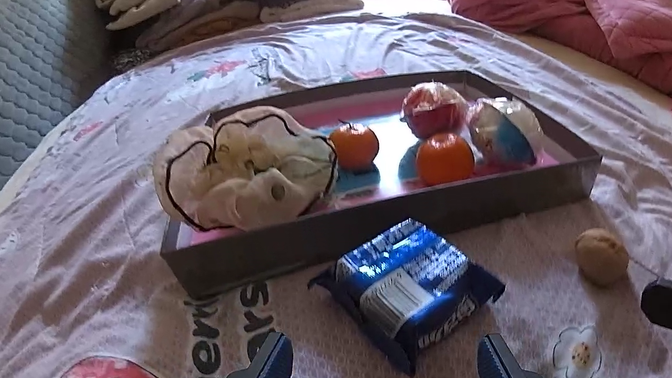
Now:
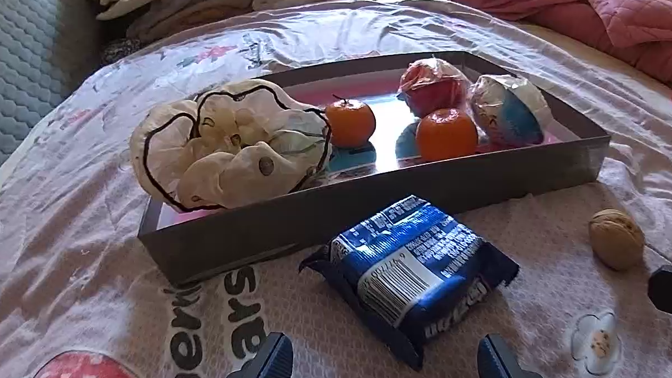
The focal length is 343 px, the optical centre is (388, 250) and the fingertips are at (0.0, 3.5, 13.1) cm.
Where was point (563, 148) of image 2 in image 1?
[555, 169]
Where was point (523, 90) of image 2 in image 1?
[517, 115]
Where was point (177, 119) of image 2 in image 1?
[195, 146]
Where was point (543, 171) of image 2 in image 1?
[535, 191]
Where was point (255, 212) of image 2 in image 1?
[268, 234]
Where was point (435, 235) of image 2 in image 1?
[429, 257]
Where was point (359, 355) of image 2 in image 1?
[360, 362]
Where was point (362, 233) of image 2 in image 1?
[364, 255]
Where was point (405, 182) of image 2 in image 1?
[404, 206]
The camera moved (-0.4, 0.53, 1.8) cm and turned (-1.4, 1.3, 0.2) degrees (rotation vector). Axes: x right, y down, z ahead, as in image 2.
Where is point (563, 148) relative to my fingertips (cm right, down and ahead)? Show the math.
Match in image 1: (555, 169)
Lens distortion: too large to triangulate
Depth by eye ≈ 18.8 cm
Right of the camera ≈ 10.9 cm
Down from the camera ≈ -6.3 cm
From the fingertips = (right, down, depth) - fingertips = (10.9, -6.3, 18.8) - (0.0, 3.5, 13.1) = (10.9, -9.8, 5.7) cm
Between the fingers? no
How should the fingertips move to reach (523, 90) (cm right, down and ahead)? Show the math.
Match in image 1: (517, 115)
Lens distortion: too large to triangulate
Depth by eye ≈ 20.0 cm
Right of the camera ≈ 9.0 cm
Down from the camera ≈ -10.7 cm
From the fingertips = (right, down, depth) - fingertips = (9.0, -10.7, 20.0) - (0.0, 3.5, 13.1) = (9.0, -14.2, 6.9) cm
Between the fingers? no
